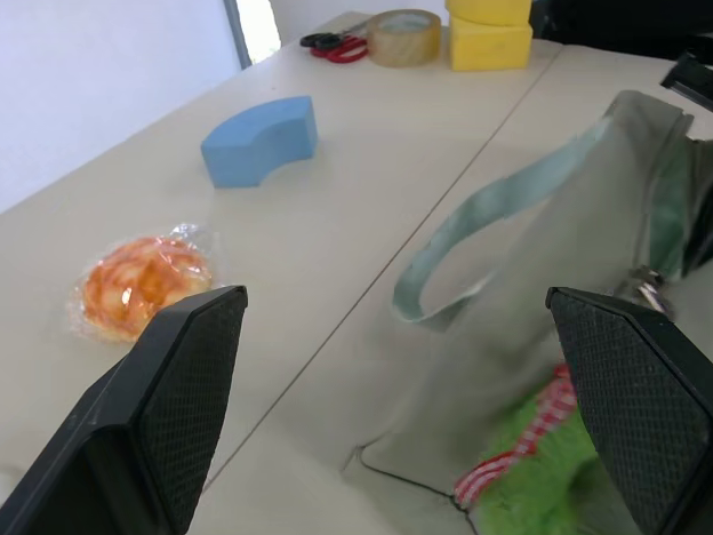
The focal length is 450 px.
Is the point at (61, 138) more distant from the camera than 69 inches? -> no
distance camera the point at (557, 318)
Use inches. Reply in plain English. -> Seen from the camera, the point at (557, 318) lies at a depth of 3.9 inches.
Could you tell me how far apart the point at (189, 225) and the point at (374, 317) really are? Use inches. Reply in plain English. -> The distance separating the point at (189, 225) and the point at (374, 317) is roughly 8.4 inches.
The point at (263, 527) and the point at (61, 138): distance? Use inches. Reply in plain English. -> distance from the point at (263, 527) to the point at (61, 138) is roughly 28.0 inches
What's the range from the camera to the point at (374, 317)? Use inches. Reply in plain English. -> The point at (374, 317) is at a depth of 13.5 inches.
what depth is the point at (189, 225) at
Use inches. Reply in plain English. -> From where the picture was taken, the point at (189, 225) is about 17.2 inches away.
